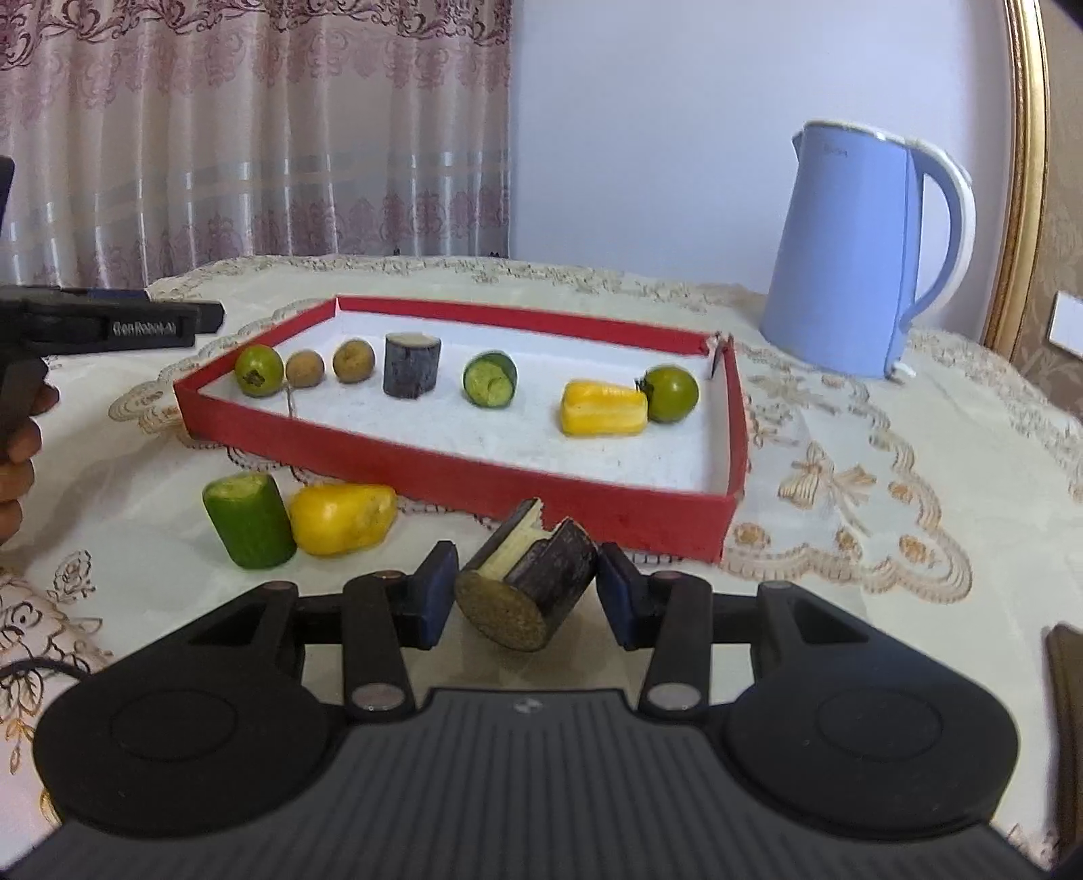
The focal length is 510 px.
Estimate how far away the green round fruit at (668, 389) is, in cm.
29.4
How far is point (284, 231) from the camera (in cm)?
99.1
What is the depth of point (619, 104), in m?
1.039
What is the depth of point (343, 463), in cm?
22.5
